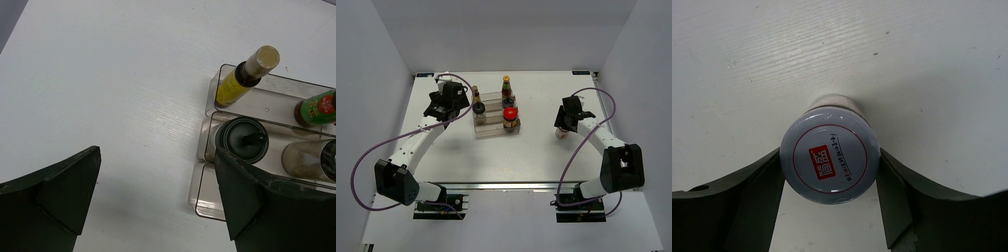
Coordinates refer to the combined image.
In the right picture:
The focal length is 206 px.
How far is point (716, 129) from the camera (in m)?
0.22
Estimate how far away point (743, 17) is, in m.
0.19
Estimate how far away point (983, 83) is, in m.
0.20
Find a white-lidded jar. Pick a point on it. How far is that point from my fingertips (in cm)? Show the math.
Where the fingertips would meet: pixel (831, 152), depth ≈ 14.9 cm
White-lidded jar: pixel (829, 162), depth ≈ 11.9 cm
Ahead = object depth - fingertip depth = 11.9 - 14.9 = -3.0 cm
Right of the fingertips ≈ 0.0 cm
Down from the fingertips ≈ 0.2 cm
Straight-line distance = √(ahead² + right² + down²) = √((-3.0)² + 0.0² + 0.2²) = 3.0 cm
